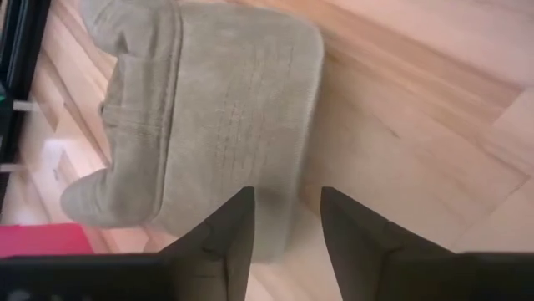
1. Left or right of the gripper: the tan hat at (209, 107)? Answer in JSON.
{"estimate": "left"}
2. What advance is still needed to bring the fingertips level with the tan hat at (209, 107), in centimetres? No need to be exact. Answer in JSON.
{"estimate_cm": 3}
